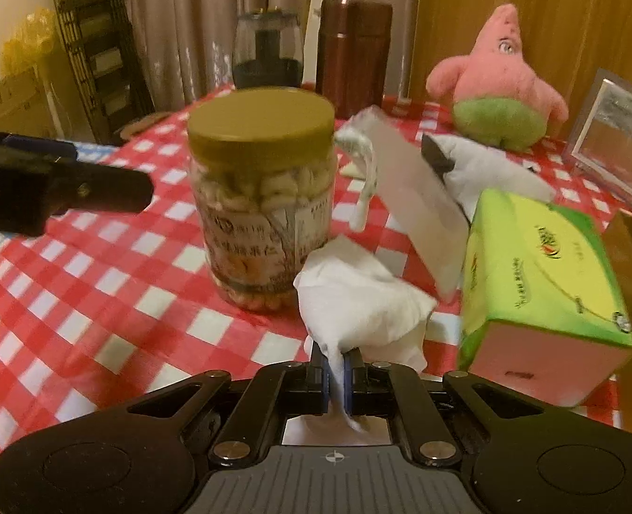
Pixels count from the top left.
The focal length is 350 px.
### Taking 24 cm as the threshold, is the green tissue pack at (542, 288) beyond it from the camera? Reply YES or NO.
NO

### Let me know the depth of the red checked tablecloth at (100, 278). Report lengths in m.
0.279 m

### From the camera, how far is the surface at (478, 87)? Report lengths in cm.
41.4 cm

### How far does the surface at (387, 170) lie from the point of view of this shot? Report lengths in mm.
226 mm

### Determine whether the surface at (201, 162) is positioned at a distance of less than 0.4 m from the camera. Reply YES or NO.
YES

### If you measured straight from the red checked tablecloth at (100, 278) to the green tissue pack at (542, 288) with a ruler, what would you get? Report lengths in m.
0.338 m

